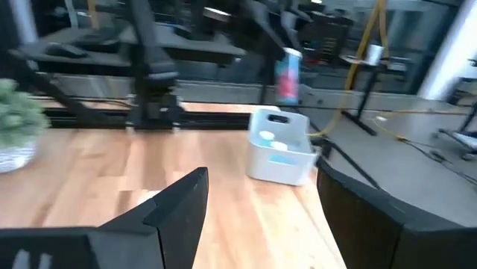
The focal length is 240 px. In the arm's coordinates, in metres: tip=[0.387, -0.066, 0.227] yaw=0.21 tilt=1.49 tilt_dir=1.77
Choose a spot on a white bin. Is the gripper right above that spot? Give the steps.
White bin: at (282, 167)
Going straight down, the gripper lands: below the image
Offset right in the image: about 0.092 m
Offset up in the image: about 0.306 m
Image right, in the arm's axes = (cos(yaw), sin(yaw)) = (cos(0.21), sin(0.21)) = (0.978, 0.208)
Image up, in the arm's axes = (-sin(yaw), cos(yaw)) = (-0.208, 0.978)
Move = offset right * image right + offset up * image up = 0.092 * (0.978, 0.208) + 0.306 * (-0.208, 0.978) = (0.026, 0.318) m
Goal = tip + move = (0.387, -0.066) + (0.026, 0.318) = (0.413, 0.252) m
Distance to move = sqrt(0.026^2 + 0.318^2) = 0.319 m
Lined up (within 0.02 m)? 0.319 >= 0.02, so no
